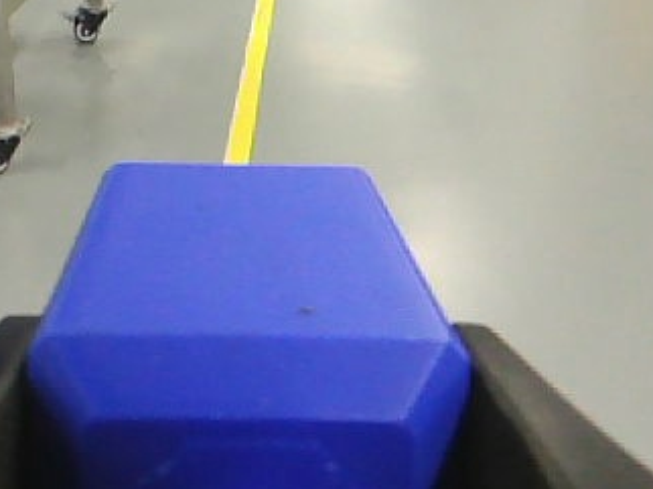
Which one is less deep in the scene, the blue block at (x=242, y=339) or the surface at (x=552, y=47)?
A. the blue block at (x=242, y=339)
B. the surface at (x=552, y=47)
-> A. the blue block at (x=242, y=339)
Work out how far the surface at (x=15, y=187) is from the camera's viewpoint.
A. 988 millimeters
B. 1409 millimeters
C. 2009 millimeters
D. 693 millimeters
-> C. 2009 millimeters
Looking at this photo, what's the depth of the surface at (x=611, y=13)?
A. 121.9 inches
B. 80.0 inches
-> A. 121.9 inches
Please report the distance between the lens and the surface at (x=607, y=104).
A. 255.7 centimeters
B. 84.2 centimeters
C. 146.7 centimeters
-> A. 255.7 centimeters
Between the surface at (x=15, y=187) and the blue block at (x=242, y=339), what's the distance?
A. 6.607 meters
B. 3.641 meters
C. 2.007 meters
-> C. 2.007 meters
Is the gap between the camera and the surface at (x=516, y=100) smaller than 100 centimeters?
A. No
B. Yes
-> A. No
